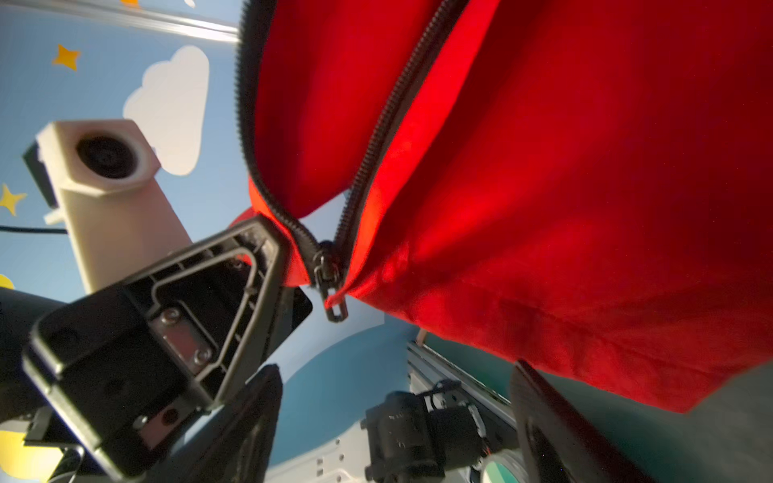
Shift the hand to face the zipper slider: how much over and up or down? Round it. Answer: Left by 1 in, then up by 0 in.
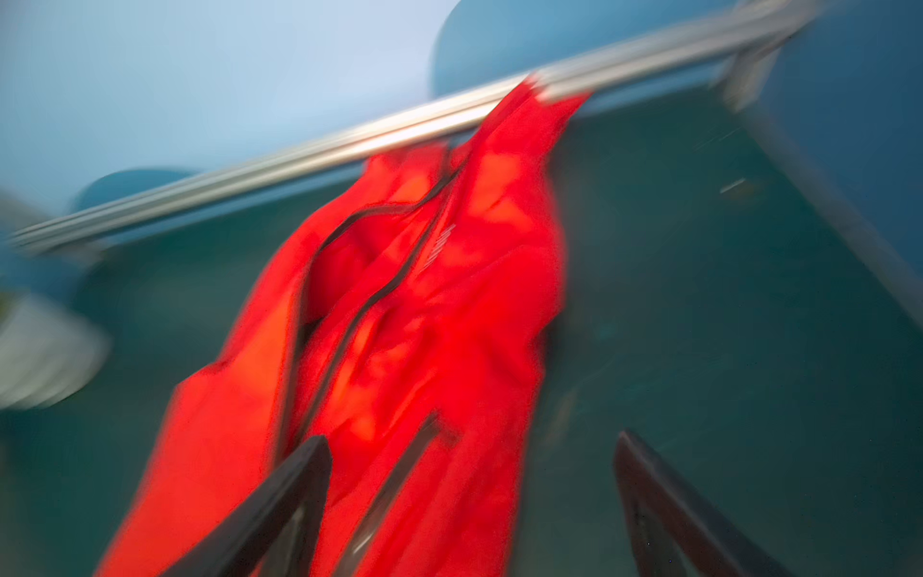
Shift the hand to face the zipper at pixel (x=363, y=535): how much over and up or down? Round it. Answer: Left by 3 in, then down by 7 in.
